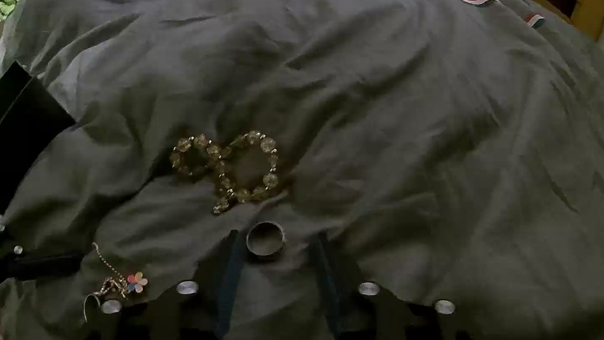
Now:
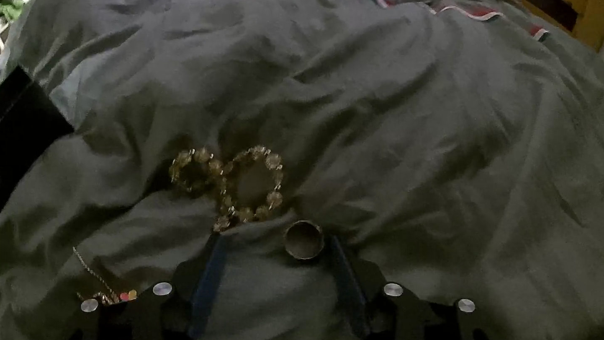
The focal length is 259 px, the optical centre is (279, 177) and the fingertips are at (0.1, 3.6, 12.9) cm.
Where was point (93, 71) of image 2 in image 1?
[91, 63]
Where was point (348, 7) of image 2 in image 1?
out of view
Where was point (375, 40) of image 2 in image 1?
[367, 26]
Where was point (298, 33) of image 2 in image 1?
[292, 20]
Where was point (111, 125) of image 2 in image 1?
[113, 116]
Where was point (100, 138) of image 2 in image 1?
[102, 130]
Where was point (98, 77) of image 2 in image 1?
[97, 69]
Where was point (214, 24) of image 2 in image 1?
[208, 13]
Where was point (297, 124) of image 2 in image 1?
[291, 109]
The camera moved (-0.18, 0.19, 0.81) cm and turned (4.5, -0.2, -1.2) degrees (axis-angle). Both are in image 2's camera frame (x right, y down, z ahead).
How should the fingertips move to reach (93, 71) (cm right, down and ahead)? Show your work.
In image 1: (91, 63)
Lens distortion: too large to triangulate
Estimated depth ≈ 17.8 cm
Right of the camera ≈ -17.1 cm
Down from the camera ≈ -9.7 cm
Offset = (right, down, depth) − fingertips = (-17.1, -9.7, 17.8) − (0.1, 3.6, 12.9) = (-17.2, -13.3, 4.9) cm
Between the fingers? no
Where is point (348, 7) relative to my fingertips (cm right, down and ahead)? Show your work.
In image 1: out of view, so can't triangulate
Estimated depth ≈ 17.8 cm
Right of the camera ≈ 5.8 cm
Down from the camera ≈ -14.2 cm
Offset = (right, down, depth) − fingertips = (5.8, -14.2, 17.8) − (0.1, 3.6, 12.9) = (5.7, -17.8, 4.9) cm
Between the fingers? no
